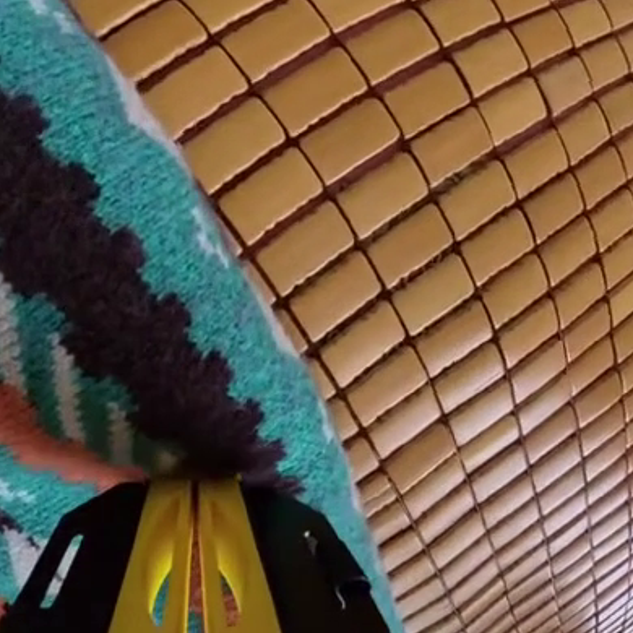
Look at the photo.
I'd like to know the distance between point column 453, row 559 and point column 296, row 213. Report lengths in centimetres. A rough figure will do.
Approx. 21 centimetres.

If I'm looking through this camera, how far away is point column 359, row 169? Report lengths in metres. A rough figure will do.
Approx. 0.18 metres.

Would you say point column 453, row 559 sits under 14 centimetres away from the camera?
Nope.

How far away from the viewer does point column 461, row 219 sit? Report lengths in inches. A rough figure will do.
Approx. 8 inches.

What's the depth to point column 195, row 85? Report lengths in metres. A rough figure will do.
Approx. 0.15 metres.

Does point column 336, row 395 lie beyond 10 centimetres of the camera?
Yep.

